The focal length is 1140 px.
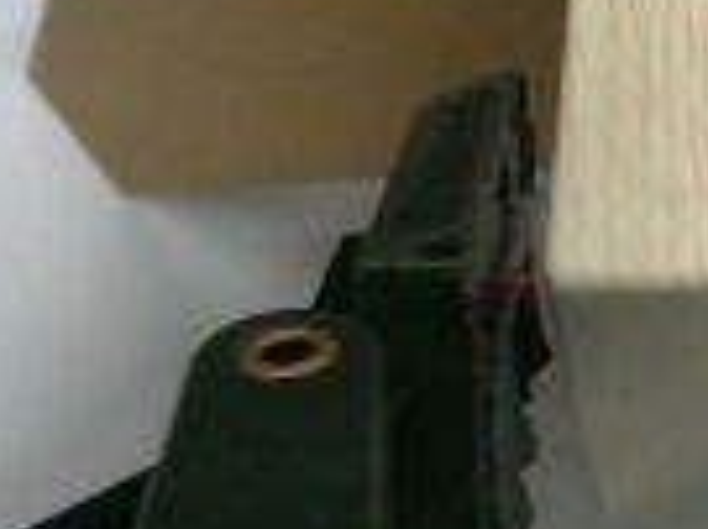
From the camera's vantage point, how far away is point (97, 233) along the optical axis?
0.297 m

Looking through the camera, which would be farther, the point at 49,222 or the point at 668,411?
the point at 49,222

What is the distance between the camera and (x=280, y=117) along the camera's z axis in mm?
274

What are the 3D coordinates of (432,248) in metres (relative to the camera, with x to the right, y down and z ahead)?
(0.006, -0.001, 0.080)

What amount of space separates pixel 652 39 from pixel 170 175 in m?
0.214

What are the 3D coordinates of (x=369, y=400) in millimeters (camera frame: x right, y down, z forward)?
(1, 8, 69)

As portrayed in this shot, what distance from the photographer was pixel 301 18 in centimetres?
26.0

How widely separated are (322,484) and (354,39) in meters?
0.205

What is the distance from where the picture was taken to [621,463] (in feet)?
0.321

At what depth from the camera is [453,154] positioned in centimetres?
9.3

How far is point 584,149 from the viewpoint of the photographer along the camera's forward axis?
87 mm

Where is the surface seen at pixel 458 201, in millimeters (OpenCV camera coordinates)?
(8, -5, 85)

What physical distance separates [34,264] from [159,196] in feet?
0.112

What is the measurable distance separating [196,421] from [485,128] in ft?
0.131

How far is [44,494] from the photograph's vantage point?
0.259 metres

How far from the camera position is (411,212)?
8.5cm

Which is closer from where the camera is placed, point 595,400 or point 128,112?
point 595,400

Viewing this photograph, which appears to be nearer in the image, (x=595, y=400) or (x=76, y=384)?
(x=595, y=400)

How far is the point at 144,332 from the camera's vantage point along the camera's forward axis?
282mm

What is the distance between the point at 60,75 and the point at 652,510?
0.719 feet

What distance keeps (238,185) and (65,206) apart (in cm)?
4.3
